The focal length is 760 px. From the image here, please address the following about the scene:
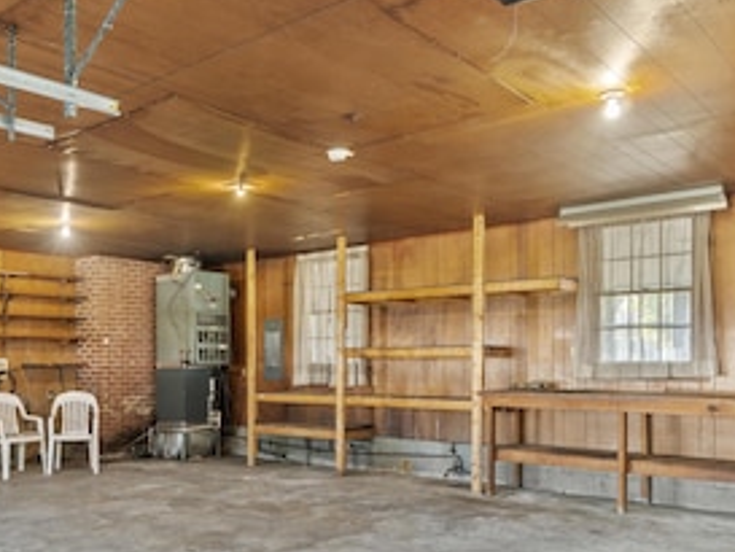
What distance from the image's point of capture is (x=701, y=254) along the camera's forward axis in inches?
297

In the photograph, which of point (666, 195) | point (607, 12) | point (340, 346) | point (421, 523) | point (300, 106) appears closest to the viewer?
point (607, 12)

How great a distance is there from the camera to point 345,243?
9445mm

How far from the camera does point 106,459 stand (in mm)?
9462

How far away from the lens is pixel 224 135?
509cm

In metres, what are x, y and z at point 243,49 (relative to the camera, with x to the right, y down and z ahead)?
(-0.63, -1.07, 3.78)

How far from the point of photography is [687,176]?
7.01 m

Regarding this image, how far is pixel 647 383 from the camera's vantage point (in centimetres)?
769

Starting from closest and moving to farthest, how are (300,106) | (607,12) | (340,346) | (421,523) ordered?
(607,12)
(300,106)
(421,523)
(340,346)

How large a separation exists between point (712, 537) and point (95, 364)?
23.9ft

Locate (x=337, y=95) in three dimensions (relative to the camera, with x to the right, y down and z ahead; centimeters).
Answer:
(-21, -99, 449)

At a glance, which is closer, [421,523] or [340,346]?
[421,523]

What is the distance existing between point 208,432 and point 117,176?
16.8 feet

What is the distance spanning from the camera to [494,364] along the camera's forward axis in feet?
28.3

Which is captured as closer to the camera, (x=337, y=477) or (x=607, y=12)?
(x=607, y=12)

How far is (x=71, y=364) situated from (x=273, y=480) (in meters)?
3.43

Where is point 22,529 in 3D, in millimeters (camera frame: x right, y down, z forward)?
(-2649, 1938, 5261)

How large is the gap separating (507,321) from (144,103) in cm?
534

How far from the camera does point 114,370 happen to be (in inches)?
392

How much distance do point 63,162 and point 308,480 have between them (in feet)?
14.5

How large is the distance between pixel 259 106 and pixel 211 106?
28 cm

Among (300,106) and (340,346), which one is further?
(340,346)

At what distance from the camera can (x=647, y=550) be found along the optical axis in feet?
18.0
